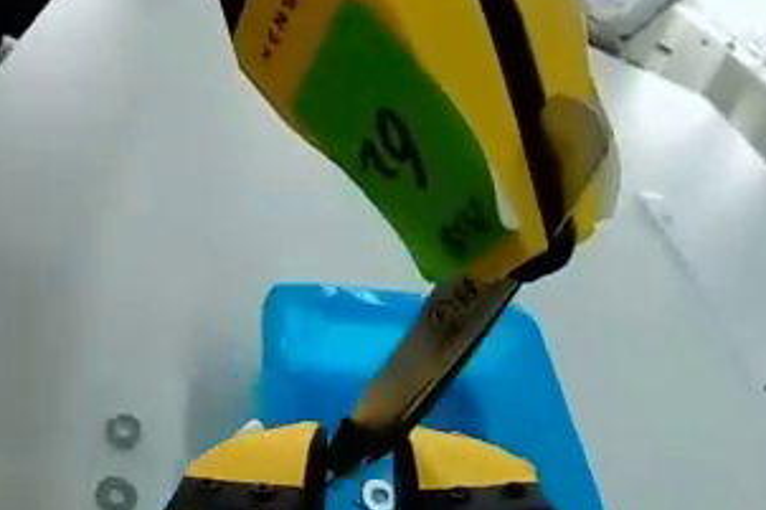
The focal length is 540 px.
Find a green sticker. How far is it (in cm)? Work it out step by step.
Location: (369, 105)
Endpoints: (322, 46), (488, 250)
Size in the image = sqrt((488 - 322)**2 + (250 - 46)**2) = 263 px
True size ~ 2.9 cm
Depth = focal length * true size / size in the image = 540 * 2.9 / 263 = 6.0 cm
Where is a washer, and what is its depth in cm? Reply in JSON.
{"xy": [374, 493], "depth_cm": 18.6}
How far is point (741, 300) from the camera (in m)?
0.411
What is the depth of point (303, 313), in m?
0.196
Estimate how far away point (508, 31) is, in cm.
6.6
